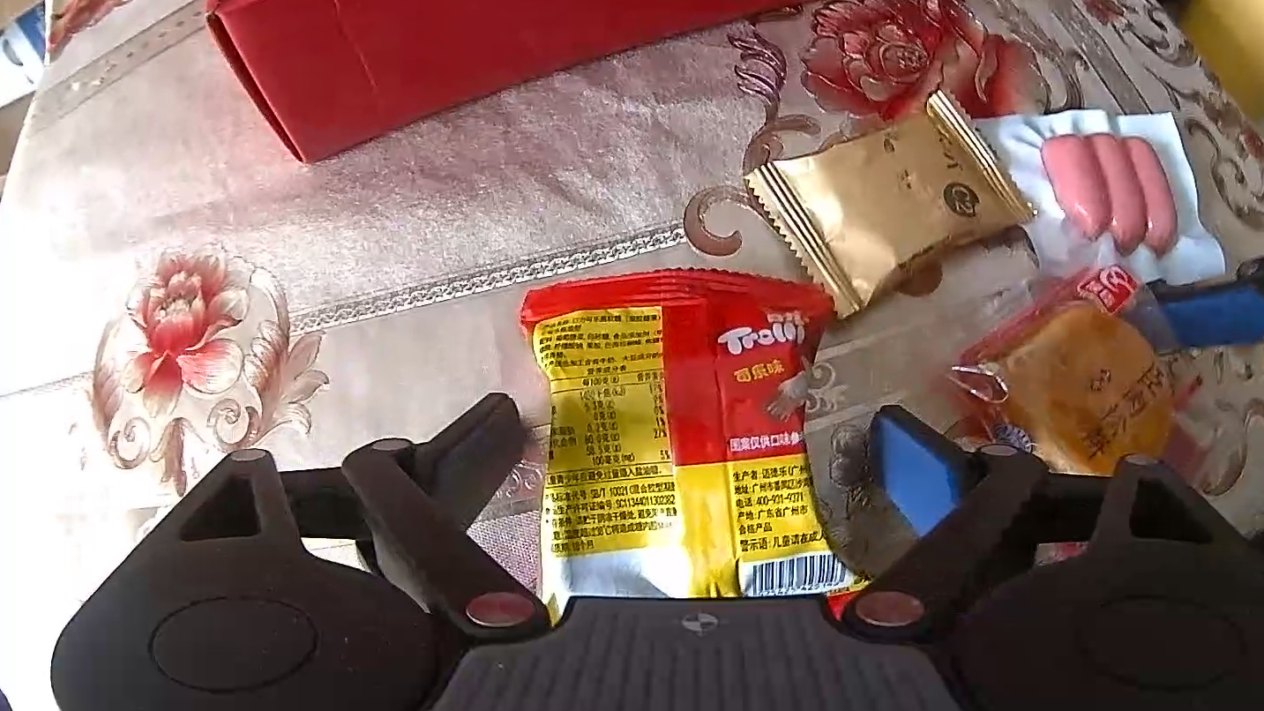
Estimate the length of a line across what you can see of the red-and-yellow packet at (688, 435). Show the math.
Actual size ≈ 5.4 cm
Opposite edges: (551, 447), (802, 426)
Size in pixels = √((802 − 551)² + (447 − 426)²) = 252 px
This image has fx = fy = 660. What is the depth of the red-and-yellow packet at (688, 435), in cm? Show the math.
Distance from the camera = focal length × actual size / size in pixels = 660 × 5.4 / 252 = 14.1 cm
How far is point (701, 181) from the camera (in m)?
0.190
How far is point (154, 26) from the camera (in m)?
0.220
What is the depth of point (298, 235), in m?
0.172
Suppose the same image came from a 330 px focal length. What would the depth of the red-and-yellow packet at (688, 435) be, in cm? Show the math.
Distance from the camera = focal length × actual size / size in pixels = 330 × 5.4 / 252 = 7.1 cm
